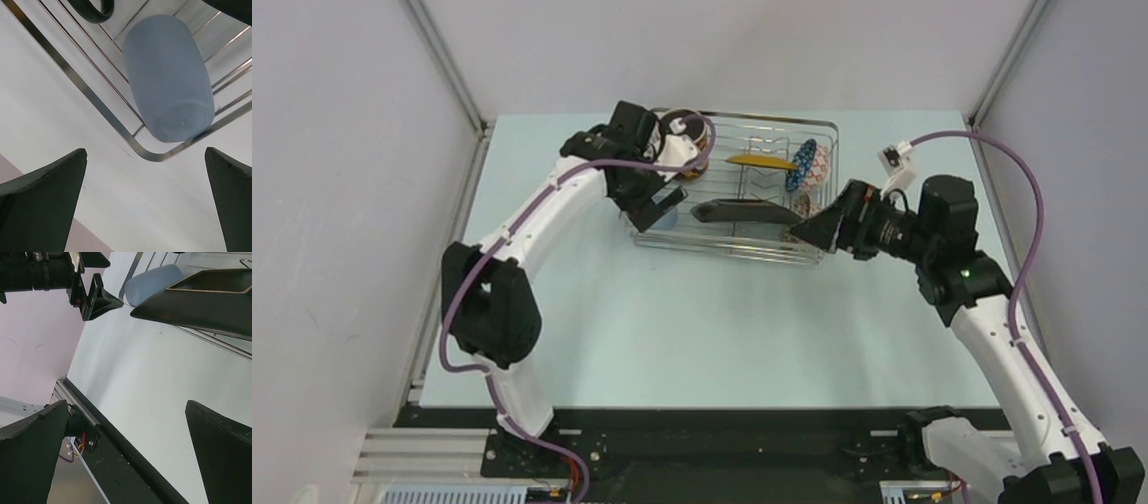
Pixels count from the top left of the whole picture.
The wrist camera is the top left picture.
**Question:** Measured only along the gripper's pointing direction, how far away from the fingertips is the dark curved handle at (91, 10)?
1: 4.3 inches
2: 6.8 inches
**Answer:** 1

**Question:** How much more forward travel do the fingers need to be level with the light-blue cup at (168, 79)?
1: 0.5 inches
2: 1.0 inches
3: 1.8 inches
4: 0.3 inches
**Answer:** 3

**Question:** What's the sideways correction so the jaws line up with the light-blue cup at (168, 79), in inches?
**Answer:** right by 0.7 inches

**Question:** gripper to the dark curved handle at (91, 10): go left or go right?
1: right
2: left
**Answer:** 2

